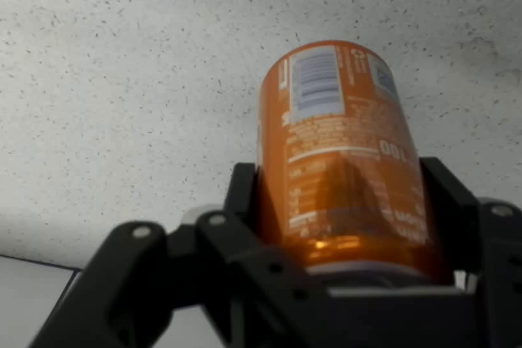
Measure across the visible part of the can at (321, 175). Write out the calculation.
Real span ~ 5.1 cm
Endpoints: (257, 192), (415, 152)
Apparent span = sqrt((415 - 257)**2 + (192 - 152)**2) = 163 px
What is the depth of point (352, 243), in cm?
11.7
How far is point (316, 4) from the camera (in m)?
0.311
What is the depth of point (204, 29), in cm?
33.6
